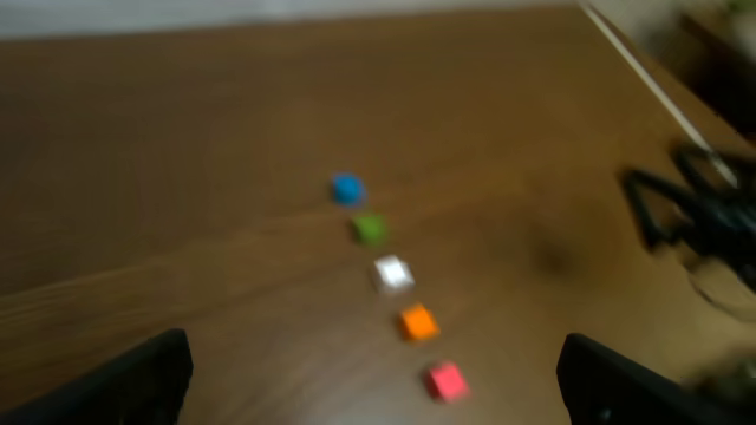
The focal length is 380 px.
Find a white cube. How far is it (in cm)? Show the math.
Pixel: (395, 276)
Edges: (387, 256), (398, 291)
Size in the image = sqrt((398 - 387)^2 + (291 - 256)^2) = 37 px
Real size ≈ 4.1 cm
Depth = focal length * real size / size in the image = 380 * 4.1 / 37 = 42.1 cm
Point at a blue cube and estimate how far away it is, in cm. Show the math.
Pixel: (350, 194)
Edges: (333, 190), (364, 190)
Size in the image = 364 - 333 = 31 px
Real size ≈ 3.8 cm
Depth = focal length * real size / size in the image = 380 * 3.8 / 31 = 46.6 cm
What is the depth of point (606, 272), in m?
0.499
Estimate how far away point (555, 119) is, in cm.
64.5
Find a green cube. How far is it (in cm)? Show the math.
Pixel: (369, 223)
Edges: (368, 215), (371, 245)
Size in the image = sqrt((371 - 368)^2 + (245 - 215)^2) = 30 px
Real size ≈ 3.5 cm
Depth = focal length * real size / size in the image = 380 * 3.5 / 30 = 44.3 cm
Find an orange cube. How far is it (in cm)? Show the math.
Pixel: (421, 328)
Edges: (411, 308), (426, 339)
Size in the image = sqrt((426 - 411)^2 + (339 - 308)^2) = 34 px
Real size ≈ 3.5 cm
Depth = focal length * real size / size in the image = 380 * 3.5 / 34 = 39.1 cm
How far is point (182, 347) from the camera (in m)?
0.097
